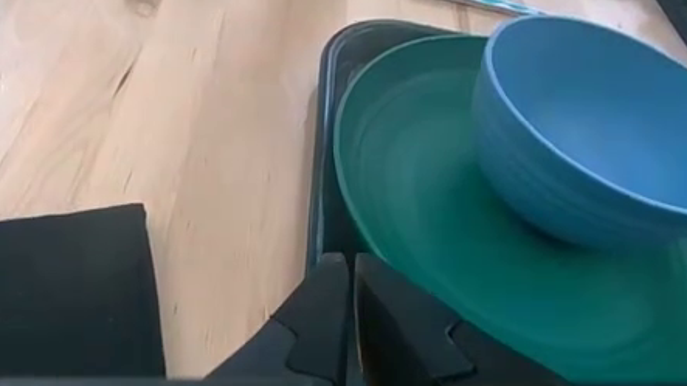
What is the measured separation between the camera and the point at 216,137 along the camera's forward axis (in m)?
0.296

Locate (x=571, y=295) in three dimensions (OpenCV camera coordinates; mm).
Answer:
(118, 54, 271)

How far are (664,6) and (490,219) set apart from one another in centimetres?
40.4

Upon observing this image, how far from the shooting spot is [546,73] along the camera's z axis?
321 millimetres

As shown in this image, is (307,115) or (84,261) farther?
(307,115)

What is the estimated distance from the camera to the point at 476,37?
358 mm

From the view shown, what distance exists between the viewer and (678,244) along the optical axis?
30.3 centimetres

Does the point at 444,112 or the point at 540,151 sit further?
the point at 444,112

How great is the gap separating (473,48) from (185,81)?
0.645ft

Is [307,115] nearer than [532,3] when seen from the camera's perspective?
Yes

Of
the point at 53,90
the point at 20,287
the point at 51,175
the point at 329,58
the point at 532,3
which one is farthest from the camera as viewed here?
the point at 532,3

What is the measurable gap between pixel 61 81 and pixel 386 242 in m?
0.218

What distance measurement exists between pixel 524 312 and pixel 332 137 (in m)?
0.138

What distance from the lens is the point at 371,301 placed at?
0.276 feet

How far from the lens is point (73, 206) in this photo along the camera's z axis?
24.5 centimetres

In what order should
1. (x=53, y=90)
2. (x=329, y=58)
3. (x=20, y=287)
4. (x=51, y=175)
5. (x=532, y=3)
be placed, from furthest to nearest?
1. (x=532, y=3)
2. (x=329, y=58)
3. (x=53, y=90)
4. (x=51, y=175)
5. (x=20, y=287)

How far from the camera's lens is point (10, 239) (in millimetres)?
221

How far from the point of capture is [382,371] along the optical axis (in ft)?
0.264

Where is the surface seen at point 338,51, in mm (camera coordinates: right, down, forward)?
(-4, -95, 343)

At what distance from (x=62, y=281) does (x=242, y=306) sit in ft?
0.268

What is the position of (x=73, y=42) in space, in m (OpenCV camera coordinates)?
(-0.176, -0.098, 0.316)

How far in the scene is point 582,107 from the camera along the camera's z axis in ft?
1.079

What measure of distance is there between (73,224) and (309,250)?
0.115 metres
